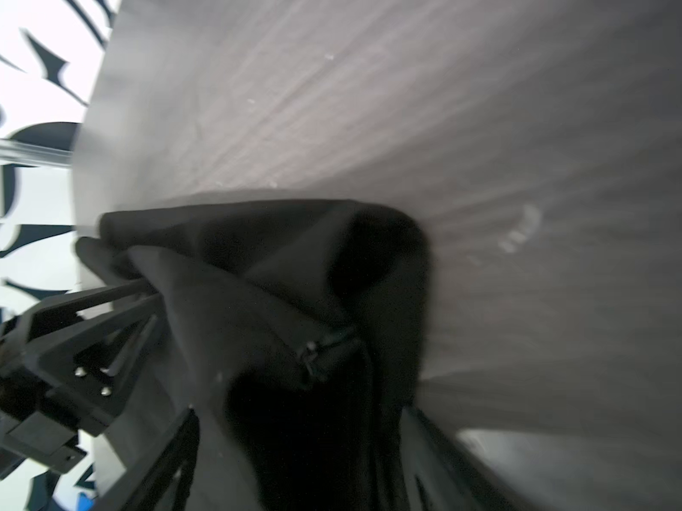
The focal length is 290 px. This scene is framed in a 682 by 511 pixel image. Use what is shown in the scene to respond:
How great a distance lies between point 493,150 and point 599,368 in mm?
53

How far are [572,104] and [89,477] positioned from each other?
3.051 ft

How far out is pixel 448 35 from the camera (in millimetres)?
89

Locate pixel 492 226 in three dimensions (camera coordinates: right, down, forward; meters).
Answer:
(0.040, -0.007, 0.084)

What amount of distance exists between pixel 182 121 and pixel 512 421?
0.799 feet

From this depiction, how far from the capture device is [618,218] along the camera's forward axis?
70 mm

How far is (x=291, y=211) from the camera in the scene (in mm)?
125

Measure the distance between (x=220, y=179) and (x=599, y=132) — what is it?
0.541 feet

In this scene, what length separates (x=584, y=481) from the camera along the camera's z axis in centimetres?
7.4

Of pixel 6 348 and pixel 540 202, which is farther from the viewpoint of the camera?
pixel 6 348

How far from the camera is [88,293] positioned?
0.628ft

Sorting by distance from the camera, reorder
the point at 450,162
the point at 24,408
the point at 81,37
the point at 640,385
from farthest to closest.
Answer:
1. the point at 81,37
2. the point at 24,408
3. the point at 450,162
4. the point at 640,385

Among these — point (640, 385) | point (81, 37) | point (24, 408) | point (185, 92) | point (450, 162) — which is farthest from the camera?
point (81, 37)

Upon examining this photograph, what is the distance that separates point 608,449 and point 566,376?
1.5 cm

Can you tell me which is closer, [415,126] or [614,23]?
[614,23]

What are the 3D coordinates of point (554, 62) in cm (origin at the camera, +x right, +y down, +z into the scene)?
(4.9, -4.2, 7.5)

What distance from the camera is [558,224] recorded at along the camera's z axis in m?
0.07

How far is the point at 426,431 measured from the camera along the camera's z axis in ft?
0.27

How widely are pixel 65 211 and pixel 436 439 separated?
2.824 feet

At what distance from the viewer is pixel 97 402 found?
15.8 centimetres

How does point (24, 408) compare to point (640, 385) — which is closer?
point (640, 385)

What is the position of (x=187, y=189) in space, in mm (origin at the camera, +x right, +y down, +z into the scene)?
(-113, -45, 199)

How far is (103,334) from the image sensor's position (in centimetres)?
16.0
